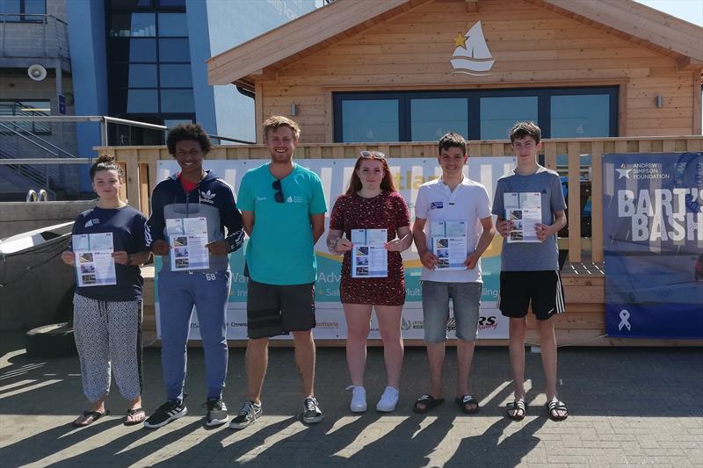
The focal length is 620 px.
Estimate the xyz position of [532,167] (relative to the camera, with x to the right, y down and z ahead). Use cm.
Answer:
(124, -46, 424)

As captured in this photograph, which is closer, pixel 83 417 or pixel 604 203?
pixel 83 417

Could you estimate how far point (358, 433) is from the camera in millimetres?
3990

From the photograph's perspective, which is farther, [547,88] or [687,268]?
[547,88]

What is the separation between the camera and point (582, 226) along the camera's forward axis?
657 cm

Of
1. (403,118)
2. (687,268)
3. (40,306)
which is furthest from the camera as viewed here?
(403,118)

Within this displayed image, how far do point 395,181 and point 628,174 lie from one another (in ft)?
6.77

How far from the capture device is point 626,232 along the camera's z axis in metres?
5.52

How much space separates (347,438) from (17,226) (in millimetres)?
5464

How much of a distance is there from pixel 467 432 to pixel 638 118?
251 inches

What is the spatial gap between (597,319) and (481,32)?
15.4ft

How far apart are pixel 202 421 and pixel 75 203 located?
13.6ft

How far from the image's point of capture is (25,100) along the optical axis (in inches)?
666

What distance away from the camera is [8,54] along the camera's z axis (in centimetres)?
1623

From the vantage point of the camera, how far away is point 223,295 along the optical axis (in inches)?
165

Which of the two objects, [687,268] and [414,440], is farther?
[687,268]

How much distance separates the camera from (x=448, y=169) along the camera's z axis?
14.0 ft

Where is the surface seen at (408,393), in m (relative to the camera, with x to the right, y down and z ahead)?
(0.43, 1.22, 4.73)

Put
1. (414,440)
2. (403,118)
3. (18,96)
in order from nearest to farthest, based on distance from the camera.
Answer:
(414,440) < (403,118) < (18,96)

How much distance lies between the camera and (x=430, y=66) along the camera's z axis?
8773mm

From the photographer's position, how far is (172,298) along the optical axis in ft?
13.5

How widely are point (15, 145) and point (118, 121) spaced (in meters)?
10.5

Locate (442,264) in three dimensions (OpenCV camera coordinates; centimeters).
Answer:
(62, 21, 427)
